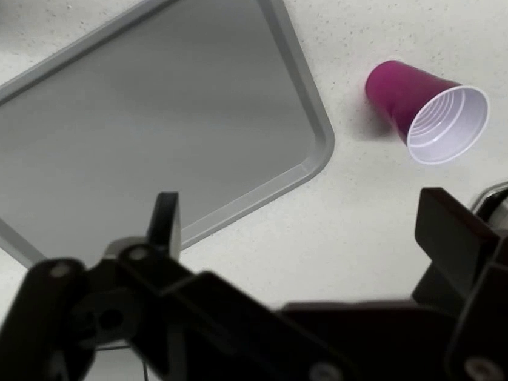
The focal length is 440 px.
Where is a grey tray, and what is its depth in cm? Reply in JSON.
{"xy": [172, 106], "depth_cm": 49.4}
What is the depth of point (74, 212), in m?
0.539
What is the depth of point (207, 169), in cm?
55.3
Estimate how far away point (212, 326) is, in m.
0.083
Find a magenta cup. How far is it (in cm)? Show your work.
Location: (436, 124)
Edges: (368, 97), (479, 136)
Size in the image = √((479 − 368)² + (136 − 97)²) = 118 px
Actual size ≈ 12.6 cm
Depth = focal length × actual size ÷ size in the image = 440 × 12.6 ÷ 118 = 47.0 cm
